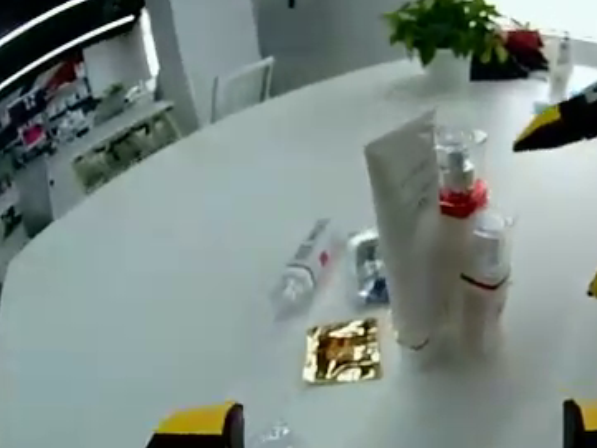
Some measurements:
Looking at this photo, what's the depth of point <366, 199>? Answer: About 47.6 cm.
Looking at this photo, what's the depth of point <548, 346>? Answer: About 21.7 cm.
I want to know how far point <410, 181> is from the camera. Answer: About 16.8 cm.
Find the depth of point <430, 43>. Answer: About 82.2 cm.
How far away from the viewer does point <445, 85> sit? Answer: About 89.4 cm.
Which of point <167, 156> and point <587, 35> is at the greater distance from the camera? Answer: Point <587, 35>.
